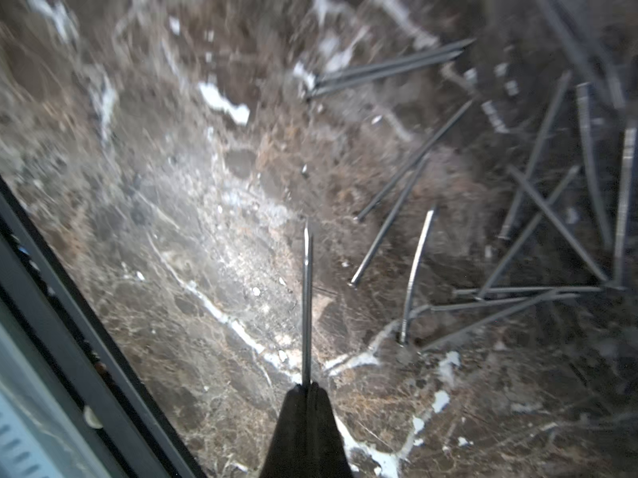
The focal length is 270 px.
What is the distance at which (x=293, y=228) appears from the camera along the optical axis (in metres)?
0.147

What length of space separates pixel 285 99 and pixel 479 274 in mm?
131

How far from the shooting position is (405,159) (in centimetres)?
13.9

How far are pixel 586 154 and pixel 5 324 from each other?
344 millimetres

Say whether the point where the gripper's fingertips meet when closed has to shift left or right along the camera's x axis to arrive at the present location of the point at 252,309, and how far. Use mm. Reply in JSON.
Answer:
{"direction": "left", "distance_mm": 34}

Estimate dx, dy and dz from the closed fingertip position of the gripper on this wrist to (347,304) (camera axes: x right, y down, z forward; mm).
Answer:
(21, -19, 57)

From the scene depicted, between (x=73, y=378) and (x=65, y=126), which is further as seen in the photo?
(x=73, y=378)

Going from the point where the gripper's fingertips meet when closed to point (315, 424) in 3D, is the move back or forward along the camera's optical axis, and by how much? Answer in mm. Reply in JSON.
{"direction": "back", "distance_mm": 20}

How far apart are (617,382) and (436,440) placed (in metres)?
0.098

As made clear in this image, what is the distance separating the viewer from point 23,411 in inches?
6.65

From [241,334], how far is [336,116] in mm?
125

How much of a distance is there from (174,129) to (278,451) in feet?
0.481

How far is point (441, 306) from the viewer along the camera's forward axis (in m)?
0.147

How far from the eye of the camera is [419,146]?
5.43 inches

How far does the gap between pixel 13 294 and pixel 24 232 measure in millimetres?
41

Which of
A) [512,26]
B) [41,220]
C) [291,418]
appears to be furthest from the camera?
[41,220]

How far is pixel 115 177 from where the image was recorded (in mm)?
147

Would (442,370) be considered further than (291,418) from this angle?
Yes

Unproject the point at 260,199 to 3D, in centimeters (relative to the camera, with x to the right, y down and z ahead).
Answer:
(-3.2, -2.0, 14.5)

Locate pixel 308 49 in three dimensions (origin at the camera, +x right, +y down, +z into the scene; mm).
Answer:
(-6, -86, 133)

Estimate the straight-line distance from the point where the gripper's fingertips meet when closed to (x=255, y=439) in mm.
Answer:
107

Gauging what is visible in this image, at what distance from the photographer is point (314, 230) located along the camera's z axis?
0.480ft

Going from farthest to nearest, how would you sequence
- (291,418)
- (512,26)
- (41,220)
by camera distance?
(41,220), (512,26), (291,418)

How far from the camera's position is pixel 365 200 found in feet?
0.468

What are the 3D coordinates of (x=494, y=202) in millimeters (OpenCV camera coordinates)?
(87, -17, 140)

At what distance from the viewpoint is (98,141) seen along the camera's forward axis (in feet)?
0.473
